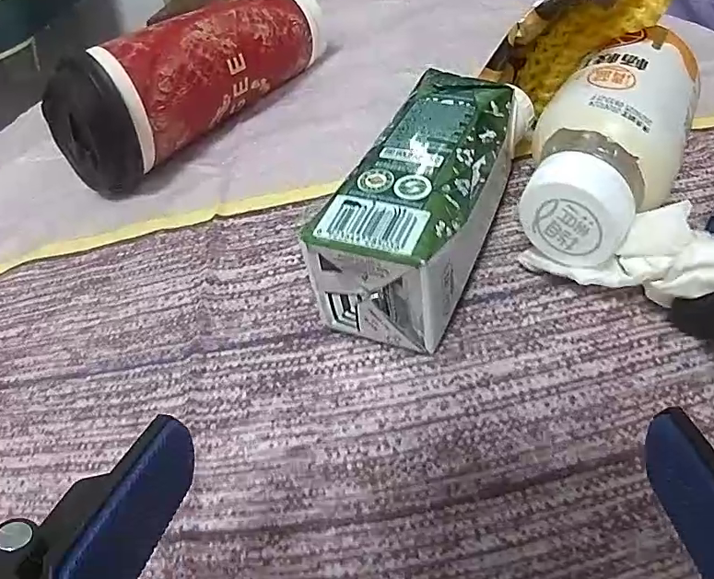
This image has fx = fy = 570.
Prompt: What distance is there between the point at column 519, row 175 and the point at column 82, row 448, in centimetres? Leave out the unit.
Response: 22.4

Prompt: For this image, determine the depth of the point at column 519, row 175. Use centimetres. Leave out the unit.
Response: 25.6

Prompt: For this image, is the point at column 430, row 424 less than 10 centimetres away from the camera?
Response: Nope.

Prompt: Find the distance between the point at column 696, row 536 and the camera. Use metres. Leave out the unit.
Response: 0.079

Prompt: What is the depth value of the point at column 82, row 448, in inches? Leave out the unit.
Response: 7.6

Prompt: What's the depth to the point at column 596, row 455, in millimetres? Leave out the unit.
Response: 155

